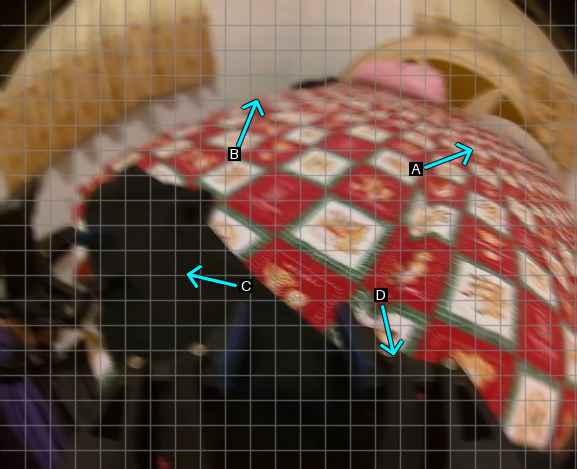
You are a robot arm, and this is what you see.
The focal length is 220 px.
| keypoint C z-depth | 18.3 centimeters |
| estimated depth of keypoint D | 7.1 centimeters |
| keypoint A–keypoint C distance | 71.4 centimeters |
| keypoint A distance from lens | 42.7 centimeters |
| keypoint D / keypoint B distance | 86.9 centimeters |
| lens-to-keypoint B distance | 69.2 centimeters |
